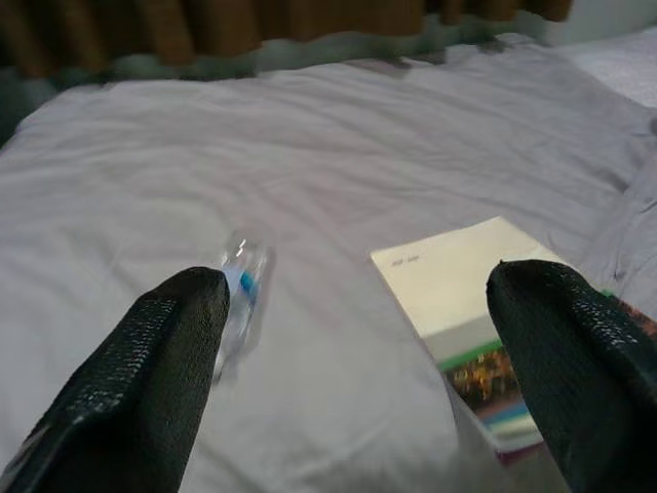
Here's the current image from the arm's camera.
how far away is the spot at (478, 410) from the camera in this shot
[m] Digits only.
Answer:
0.363
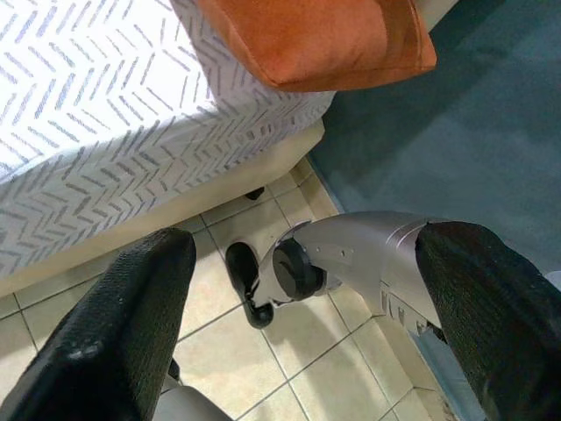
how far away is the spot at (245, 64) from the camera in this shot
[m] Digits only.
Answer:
0.307
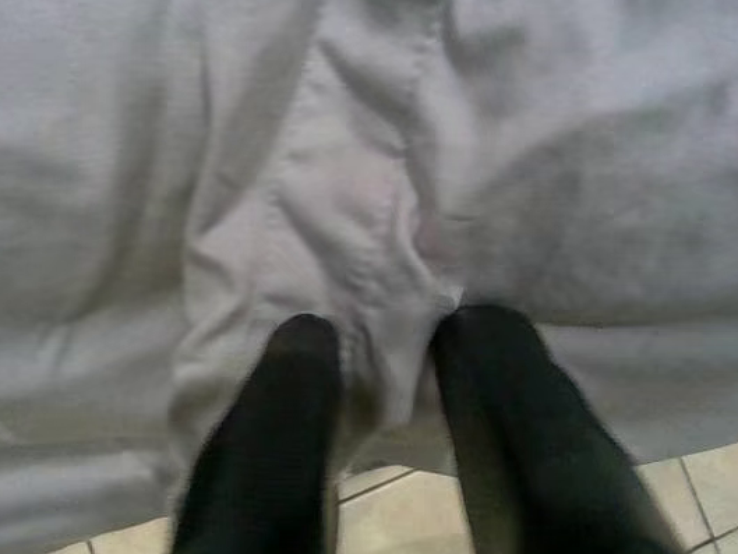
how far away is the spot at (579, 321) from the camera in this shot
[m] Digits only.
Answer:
0.098
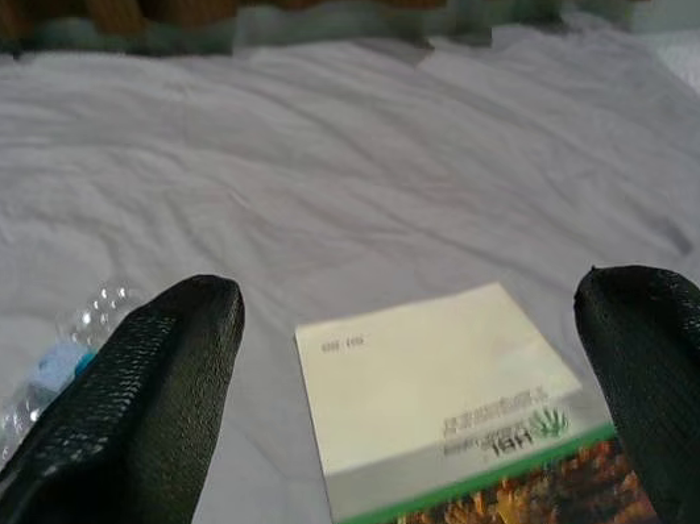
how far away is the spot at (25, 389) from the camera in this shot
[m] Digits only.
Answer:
0.394
